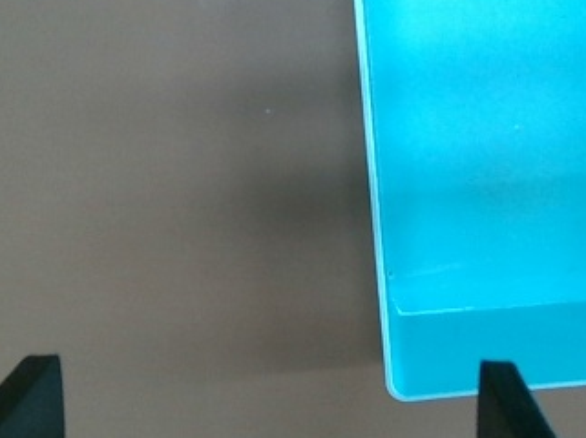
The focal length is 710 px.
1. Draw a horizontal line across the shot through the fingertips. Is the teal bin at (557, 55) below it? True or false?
False.
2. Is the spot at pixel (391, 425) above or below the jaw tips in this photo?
Below.
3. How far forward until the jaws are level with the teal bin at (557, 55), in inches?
14.8 in.
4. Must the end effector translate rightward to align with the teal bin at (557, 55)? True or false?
True
